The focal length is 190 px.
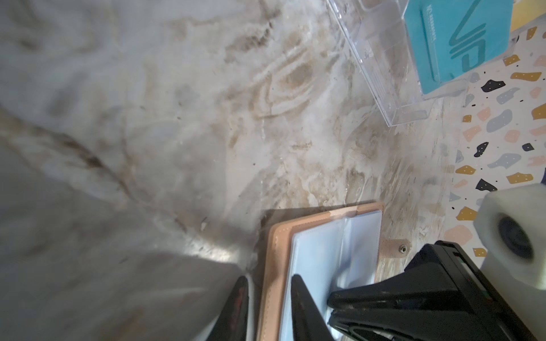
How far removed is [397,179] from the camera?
0.234 meters

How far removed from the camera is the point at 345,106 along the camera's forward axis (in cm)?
14.1

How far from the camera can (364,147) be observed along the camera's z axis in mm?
168

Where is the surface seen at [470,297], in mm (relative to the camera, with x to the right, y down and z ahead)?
(125, 69, 119)

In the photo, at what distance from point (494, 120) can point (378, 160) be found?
0.631 m

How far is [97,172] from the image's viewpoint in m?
0.058

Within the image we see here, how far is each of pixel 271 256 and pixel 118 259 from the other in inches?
2.50

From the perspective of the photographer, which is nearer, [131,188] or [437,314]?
[131,188]

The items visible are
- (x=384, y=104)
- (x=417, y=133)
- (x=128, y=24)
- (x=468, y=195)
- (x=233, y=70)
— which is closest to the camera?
(x=128, y=24)

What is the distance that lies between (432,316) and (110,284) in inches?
6.45

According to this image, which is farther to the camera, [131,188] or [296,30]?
[296,30]

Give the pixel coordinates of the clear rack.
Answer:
(384,77)

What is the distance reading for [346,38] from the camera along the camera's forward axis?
0.435ft

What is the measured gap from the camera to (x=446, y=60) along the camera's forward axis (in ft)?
0.507

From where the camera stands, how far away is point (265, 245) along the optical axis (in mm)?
106

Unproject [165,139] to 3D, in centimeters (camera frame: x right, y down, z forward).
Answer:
(-3.7, -1.3, 6.9)

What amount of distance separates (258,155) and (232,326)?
6.6cm

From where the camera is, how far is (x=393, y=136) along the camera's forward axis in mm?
210
